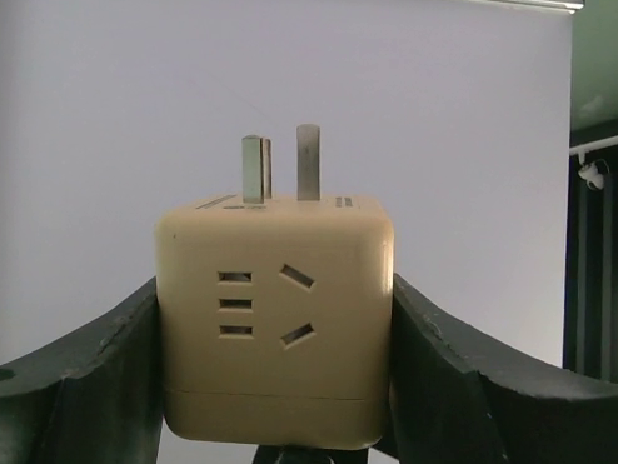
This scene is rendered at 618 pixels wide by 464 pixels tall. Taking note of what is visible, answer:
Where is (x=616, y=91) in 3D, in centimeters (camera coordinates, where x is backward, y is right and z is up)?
(-173.0, 106.0, 48.5)

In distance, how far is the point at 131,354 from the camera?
0.299ft

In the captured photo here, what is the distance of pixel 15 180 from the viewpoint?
0.68 meters

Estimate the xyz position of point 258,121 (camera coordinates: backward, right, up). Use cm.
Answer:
(-74.6, -7.9, 17.0)

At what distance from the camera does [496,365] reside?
7.8 cm

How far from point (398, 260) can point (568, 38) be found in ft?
1.51

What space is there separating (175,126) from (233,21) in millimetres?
186

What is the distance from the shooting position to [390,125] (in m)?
0.77

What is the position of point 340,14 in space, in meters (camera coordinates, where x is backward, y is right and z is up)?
(-0.764, 0.049, 0.343)

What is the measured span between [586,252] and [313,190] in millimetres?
2204

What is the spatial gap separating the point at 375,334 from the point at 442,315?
0.01 m

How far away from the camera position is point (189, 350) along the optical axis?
0.11 m

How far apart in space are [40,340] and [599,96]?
1.91 metres

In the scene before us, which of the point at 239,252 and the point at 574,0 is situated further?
the point at 574,0

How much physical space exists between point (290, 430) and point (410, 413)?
2.8cm

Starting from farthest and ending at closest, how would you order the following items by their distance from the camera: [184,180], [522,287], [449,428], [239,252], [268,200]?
[522,287] > [184,180] > [268,200] > [239,252] > [449,428]

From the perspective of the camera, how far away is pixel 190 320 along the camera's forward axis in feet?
0.36

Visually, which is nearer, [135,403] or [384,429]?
[135,403]

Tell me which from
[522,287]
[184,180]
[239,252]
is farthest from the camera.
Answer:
[522,287]

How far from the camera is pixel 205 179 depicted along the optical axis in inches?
28.87

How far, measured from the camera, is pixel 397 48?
0.77 m

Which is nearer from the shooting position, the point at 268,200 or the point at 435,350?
the point at 435,350

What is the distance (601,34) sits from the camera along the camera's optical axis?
1.52 metres
